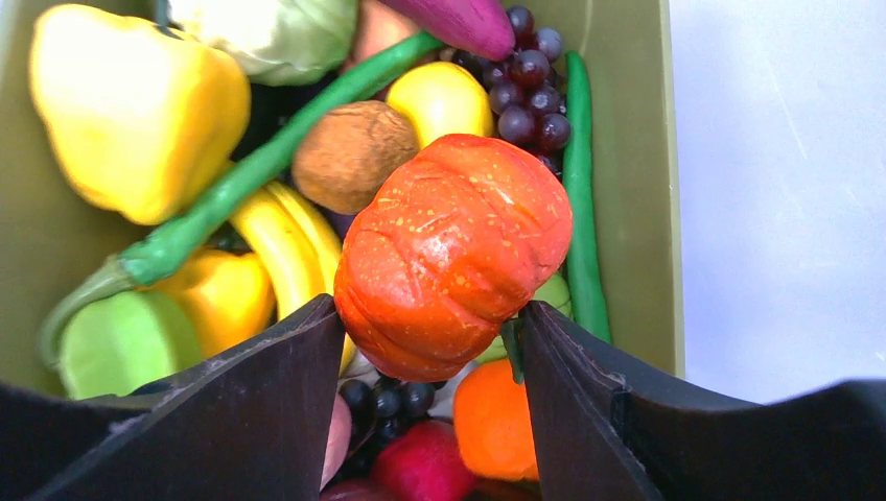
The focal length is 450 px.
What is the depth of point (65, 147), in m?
0.185
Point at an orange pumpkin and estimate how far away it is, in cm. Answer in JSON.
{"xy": [455, 252], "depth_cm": 11.0}
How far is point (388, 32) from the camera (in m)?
0.265
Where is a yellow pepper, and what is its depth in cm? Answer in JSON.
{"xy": [136, 104], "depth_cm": 17.3}
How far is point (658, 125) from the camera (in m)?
0.200
